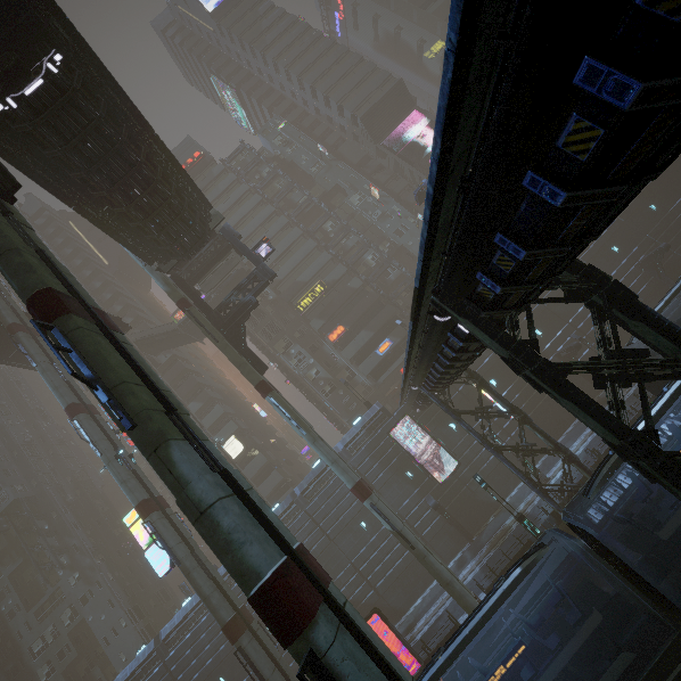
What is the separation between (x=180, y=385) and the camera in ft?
173

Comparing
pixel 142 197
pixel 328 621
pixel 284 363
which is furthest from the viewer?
pixel 284 363

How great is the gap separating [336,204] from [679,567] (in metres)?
57.0

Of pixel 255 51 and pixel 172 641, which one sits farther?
pixel 255 51

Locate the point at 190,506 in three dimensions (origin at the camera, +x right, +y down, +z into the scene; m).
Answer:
(-3.08, 3.41, 7.41)

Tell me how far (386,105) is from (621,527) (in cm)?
5924

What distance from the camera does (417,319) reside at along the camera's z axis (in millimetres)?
10736

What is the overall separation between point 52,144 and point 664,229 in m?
48.5

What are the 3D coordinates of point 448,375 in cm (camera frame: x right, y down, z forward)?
(460, 150, 1555)

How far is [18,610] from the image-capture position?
160ft

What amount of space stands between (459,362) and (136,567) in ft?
208

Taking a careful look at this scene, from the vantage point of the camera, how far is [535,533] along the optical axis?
66.3ft

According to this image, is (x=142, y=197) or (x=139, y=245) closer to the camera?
(x=142, y=197)

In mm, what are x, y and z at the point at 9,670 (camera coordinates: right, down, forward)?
(-43419, 43303, 46811)

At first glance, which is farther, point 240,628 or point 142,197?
point 240,628

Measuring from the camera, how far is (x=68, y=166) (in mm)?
16461

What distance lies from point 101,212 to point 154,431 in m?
16.8

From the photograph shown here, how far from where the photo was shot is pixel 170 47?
7857cm

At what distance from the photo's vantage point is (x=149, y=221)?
20.6 m

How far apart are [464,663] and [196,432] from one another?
20106mm

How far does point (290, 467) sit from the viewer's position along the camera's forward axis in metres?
52.6

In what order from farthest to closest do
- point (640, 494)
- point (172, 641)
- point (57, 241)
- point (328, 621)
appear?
point (57, 241), point (172, 641), point (640, 494), point (328, 621)

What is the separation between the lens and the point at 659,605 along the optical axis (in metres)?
10.5
